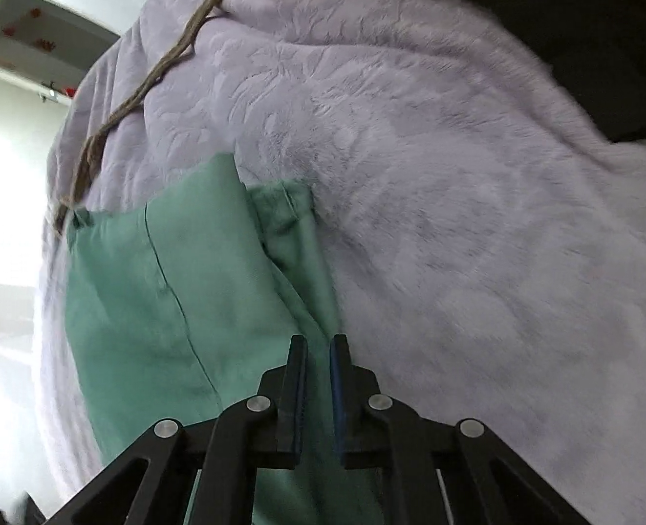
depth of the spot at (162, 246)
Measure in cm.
Roughly 15.4 centimeters.
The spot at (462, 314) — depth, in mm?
Roughly 105 millimeters.
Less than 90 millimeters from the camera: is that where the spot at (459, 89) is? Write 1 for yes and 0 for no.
0
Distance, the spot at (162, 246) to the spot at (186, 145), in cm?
Roughly 12.6 centimeters.
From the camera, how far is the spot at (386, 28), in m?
Roughly 0.152 meters.
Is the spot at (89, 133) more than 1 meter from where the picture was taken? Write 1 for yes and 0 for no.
0
